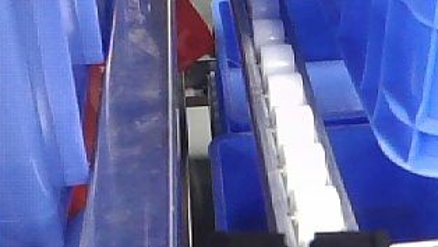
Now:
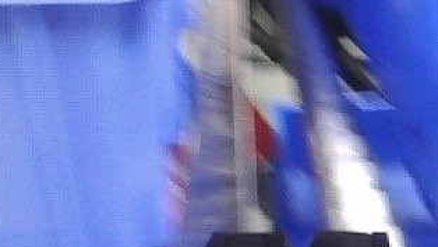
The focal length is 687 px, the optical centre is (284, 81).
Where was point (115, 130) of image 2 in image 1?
[12, 68]
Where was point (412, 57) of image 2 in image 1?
out of view
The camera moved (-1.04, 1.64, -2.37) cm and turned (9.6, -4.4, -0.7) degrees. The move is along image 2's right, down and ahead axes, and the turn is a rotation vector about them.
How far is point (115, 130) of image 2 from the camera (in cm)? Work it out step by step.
Match in image 1: (12, 68)
Lens distortion: small
With the camera's turn undone = (12, 68) rotated by (-9.6, 4.4, 0.7) degrees = (68, 180)
Parallax in y = 180 - 130 = 50 px
Pixels from centre = 180 - 81 = 99 px
Depth = (focal length * move down - pixels from centre * move ahead) / parallax = (687 * 1.64 - 99 * (-2.37)) / 50 = (1126.68 - (-234.63)) / 50 = 1361.31 / 50 = 27.2 cm
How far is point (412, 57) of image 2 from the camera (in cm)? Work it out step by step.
Match in image 1: out of view, so can't triangulate
Depth ~ 45.8 cm
